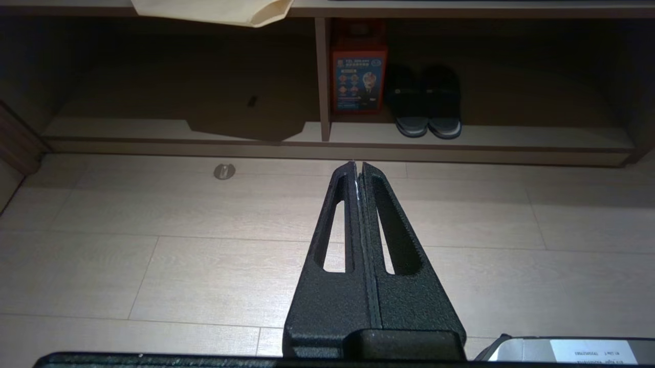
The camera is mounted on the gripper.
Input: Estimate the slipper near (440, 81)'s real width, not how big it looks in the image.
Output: 0.097 m wide.
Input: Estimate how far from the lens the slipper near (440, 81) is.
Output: Roughly 0.943 m.
